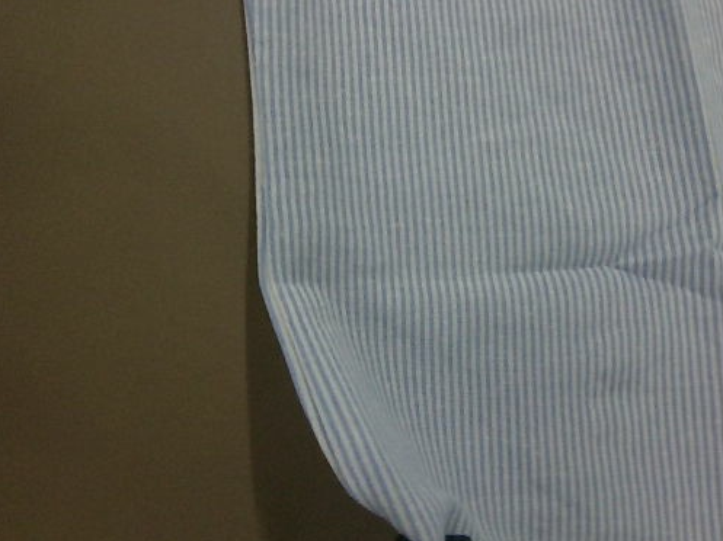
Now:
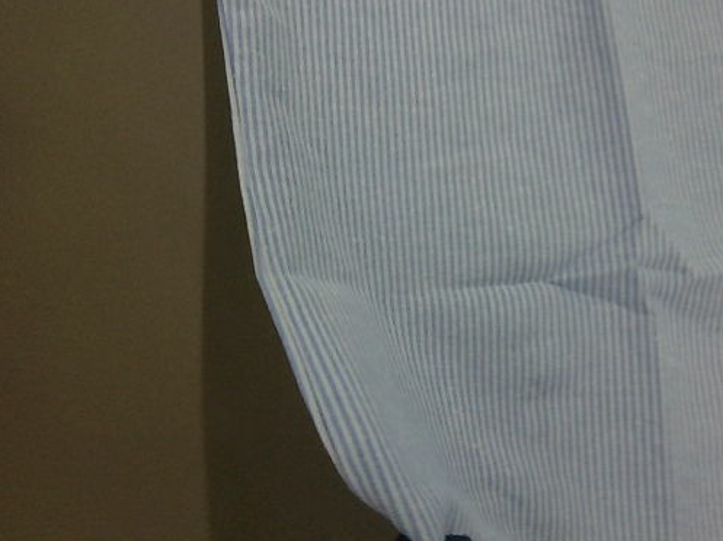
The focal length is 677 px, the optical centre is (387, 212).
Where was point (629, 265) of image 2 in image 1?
[703, 247]
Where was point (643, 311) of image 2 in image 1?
[720, 298]
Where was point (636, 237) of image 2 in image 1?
[709, 216]
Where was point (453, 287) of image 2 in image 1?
[507, 272]
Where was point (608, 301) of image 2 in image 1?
[680, 287]
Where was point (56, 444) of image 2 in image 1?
[73, 446]
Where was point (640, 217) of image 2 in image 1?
[713, 194]
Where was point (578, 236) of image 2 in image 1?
[644, 215]
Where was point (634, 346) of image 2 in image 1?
[711, 337]
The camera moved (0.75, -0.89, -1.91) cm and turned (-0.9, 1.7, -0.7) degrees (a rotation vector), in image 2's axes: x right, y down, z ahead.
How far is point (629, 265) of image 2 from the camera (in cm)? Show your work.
Same point in image 1: (703, 247)
Lens distortion: small
Corrected for the turn = (703, 247) rotated by (0.9, -1.7, 0.7) degrees = (678, 240)
Parallax in x = 678 - 629 = 49 px
Pixels from centre = 678 - 387 = 291 px
Depth = (focal length * move right - pixels from centre * move ahead) / parallax = (677 * 0.75 - 291 * (-1.91)) / 49 = (507.75 - (-555.81)) / 49 = 1063.56 / 49 = 21.7 cm
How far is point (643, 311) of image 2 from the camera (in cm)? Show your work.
Same point in image 1: (720, 298)
Lens distortion: small
Corrected for the turn = (720, 298) rotated by (0.9, -1.7, 0.7) degrees = (694, 290)
Parallax in x = 694 - 643 = 51 px
Pixels from centre = 694 - 387 = 307 px
Depth = (focal length * move right - pixels from centre * move ahead) / parallax = (677 * 0.75 - 307 * (-1.91)) / 51 = (507.75 - (-586.37)) / 51 = 1094.12 / 51 = 21.5 cm
